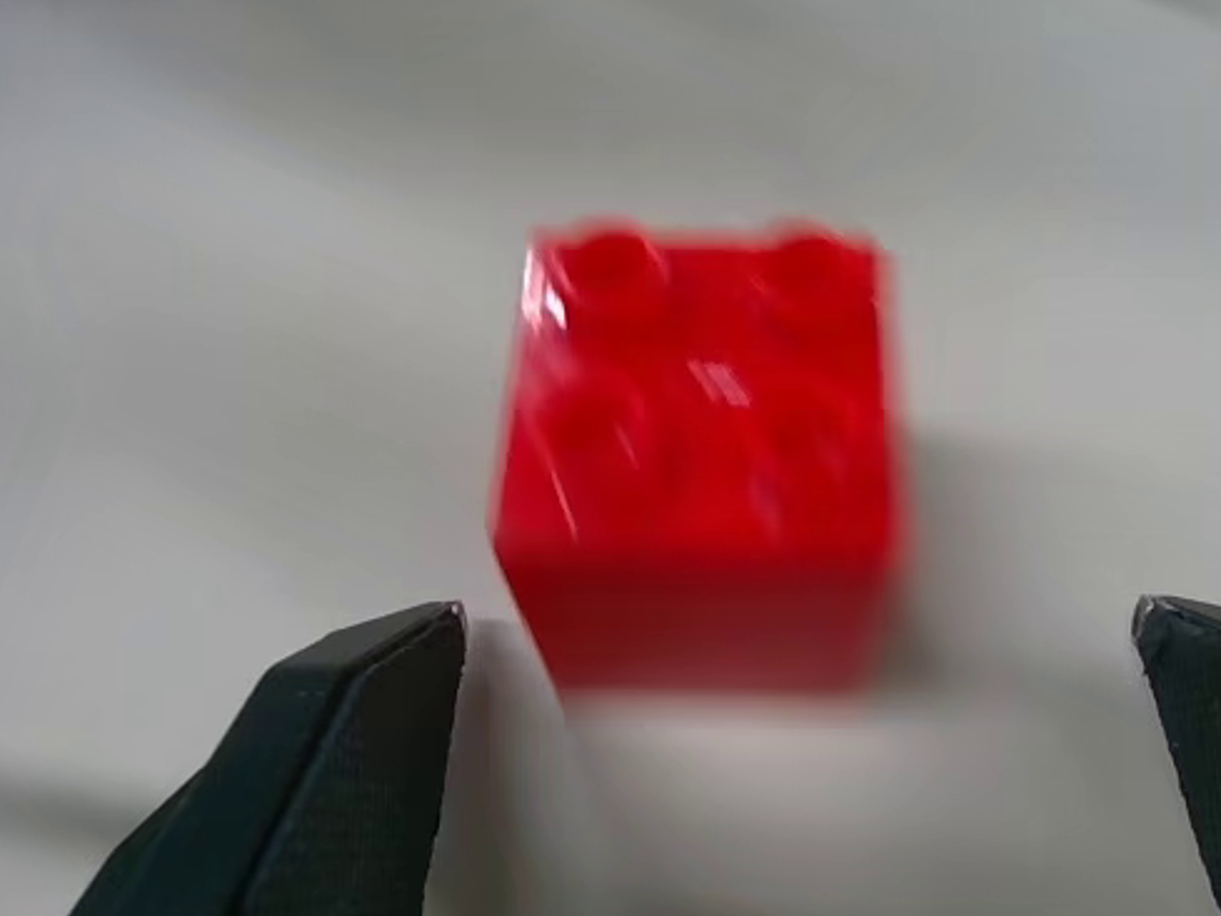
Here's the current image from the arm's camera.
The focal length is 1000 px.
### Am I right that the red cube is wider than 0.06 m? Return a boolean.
false

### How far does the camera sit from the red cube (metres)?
0.079

